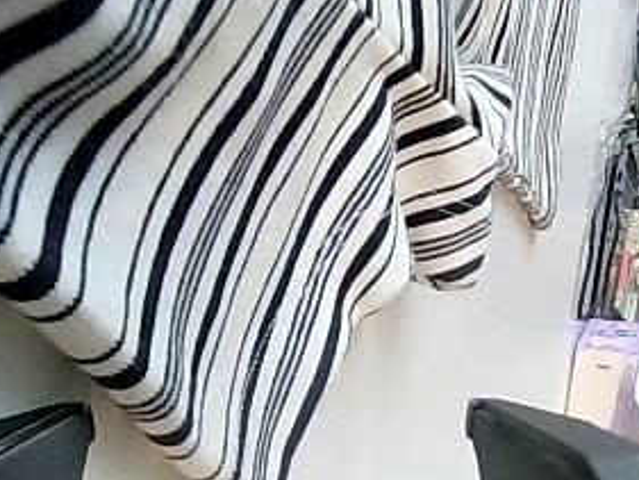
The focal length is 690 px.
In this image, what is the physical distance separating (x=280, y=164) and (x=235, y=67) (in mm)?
19

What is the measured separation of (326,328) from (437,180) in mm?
55

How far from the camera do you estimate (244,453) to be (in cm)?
11.9

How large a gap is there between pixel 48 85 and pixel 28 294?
0.077 ft

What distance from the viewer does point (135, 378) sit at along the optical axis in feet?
0.304

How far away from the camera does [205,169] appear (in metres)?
0.102

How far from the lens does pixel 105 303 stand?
0.285 feet

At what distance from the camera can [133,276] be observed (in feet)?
0.300

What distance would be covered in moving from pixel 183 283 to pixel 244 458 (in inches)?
1.52

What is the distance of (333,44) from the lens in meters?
0.122

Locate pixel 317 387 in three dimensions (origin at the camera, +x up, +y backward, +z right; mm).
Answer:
(-30, -140, 0)

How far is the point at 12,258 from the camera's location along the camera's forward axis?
77mm

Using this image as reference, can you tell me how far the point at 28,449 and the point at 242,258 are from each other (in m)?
0.049

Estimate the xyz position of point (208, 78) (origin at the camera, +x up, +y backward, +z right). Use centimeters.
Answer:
(2.1, -9.9, -1.5)

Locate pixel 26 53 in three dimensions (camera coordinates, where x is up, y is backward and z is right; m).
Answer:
(0.019, -0.076, -0.031)

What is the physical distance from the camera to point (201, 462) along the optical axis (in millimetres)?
109

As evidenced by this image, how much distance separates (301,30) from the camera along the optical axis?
0.371 feet
